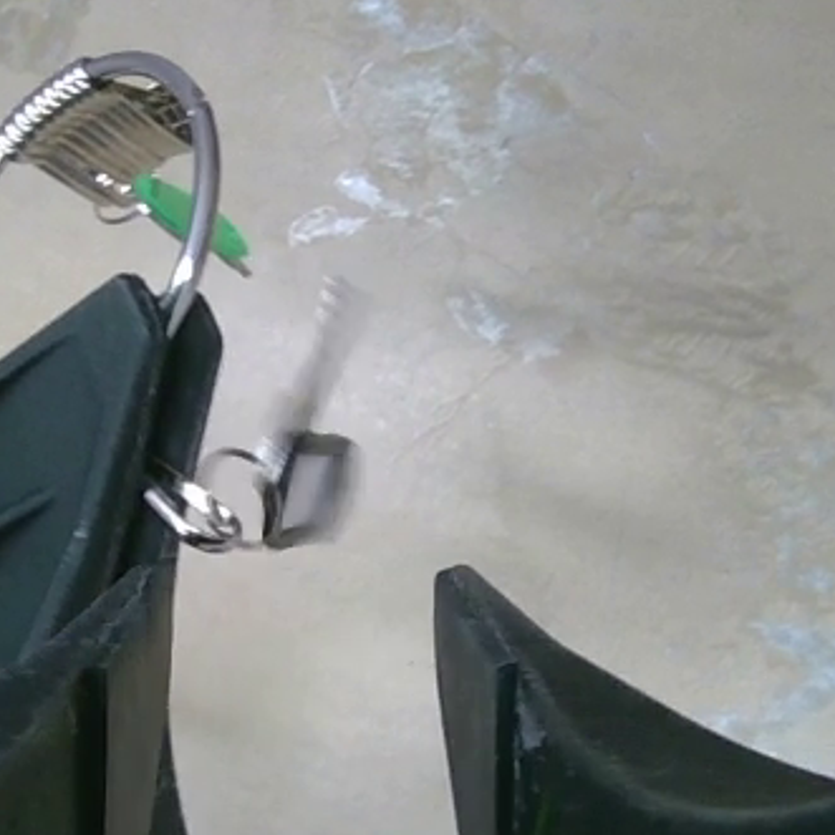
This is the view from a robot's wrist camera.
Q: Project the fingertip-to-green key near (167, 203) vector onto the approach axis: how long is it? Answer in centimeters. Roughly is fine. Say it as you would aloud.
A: twelve centimetres
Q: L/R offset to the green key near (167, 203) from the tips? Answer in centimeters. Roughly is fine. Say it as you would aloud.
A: left: three centimetres
